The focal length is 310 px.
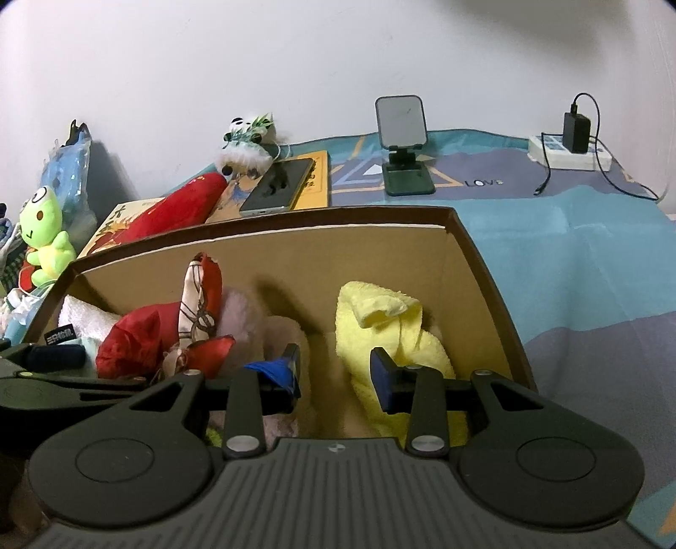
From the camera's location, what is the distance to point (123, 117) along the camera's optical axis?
47.3 centimetres

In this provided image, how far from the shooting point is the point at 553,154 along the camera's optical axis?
40.3 centimetres

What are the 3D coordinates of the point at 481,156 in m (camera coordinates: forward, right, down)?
(0.471, 0.242, -0.200)

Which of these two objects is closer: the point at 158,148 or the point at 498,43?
the point at 498,43

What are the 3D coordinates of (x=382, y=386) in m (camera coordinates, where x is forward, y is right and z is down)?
(0.100, 0.015, 0.038)

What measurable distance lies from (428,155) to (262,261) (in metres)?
0.391

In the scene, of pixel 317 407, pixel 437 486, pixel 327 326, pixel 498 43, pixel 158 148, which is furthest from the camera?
pixel 158 148

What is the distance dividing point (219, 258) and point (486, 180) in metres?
0.381

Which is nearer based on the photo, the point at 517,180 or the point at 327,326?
the point at 327,326

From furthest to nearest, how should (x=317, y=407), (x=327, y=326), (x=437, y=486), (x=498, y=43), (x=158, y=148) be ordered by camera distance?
(x=158, y=148)
(x=498, y=43)
(x=327, y=326)
(x=317, y=407)
(x=437, y=486)

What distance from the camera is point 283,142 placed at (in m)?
0.532

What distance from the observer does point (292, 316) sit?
244 millimetres

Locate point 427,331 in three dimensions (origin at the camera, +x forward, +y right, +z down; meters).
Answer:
(0.232, 0.068, 0.044)

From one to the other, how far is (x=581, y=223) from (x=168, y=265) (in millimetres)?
438

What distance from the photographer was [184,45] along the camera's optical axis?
39.1cm

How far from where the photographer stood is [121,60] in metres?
0.387

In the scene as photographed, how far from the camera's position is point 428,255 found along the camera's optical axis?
0.197 m

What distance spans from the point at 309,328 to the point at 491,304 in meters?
0.154

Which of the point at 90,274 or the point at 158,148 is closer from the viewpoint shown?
the point at 90,274

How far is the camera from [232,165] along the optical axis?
490mm

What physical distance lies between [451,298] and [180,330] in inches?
6.34

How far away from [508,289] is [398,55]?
0.403m

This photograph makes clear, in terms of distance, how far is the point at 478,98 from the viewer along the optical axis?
17.54 inches
